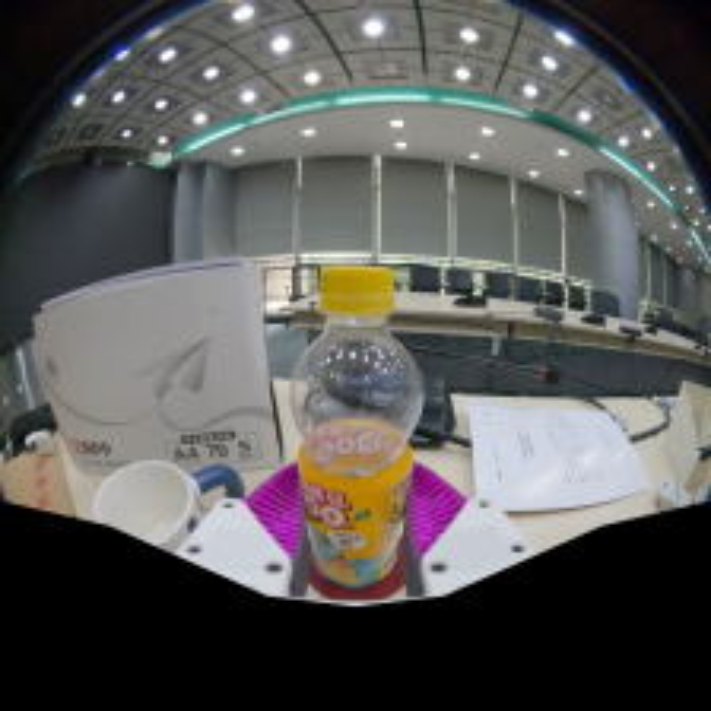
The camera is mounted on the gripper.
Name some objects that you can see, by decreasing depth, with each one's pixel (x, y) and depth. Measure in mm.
black office chair: [576, 296], 4519 mm
black office chair: [553, 293], 4466 mm
black office chair: [458, 280], 4442 mm
black office chair: [528, 290], 4325 mm
black office chair: [499, 284], 4273 mm
black office chair: [420, 277], 4253 mm
black desk microphone: [553, 315], 1296 mm

